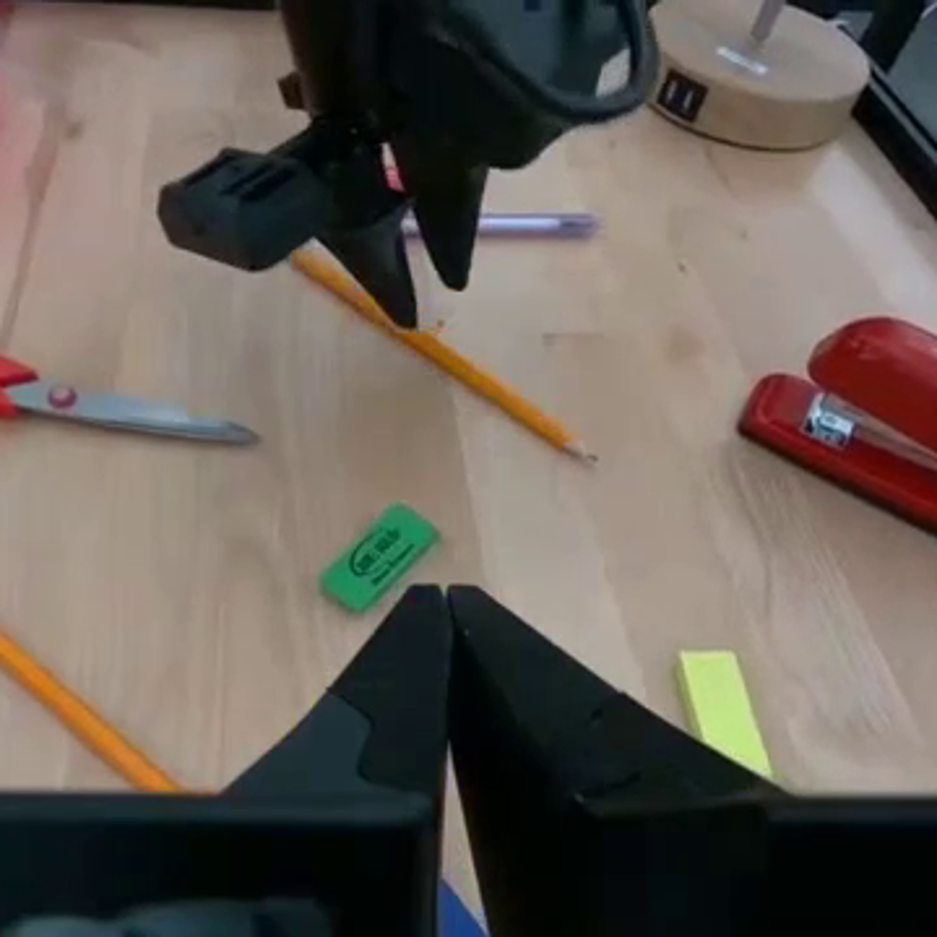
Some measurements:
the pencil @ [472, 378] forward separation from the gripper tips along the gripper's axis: 257 millimeters
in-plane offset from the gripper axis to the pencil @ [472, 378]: 39 millimeters right, 34 millimeters down
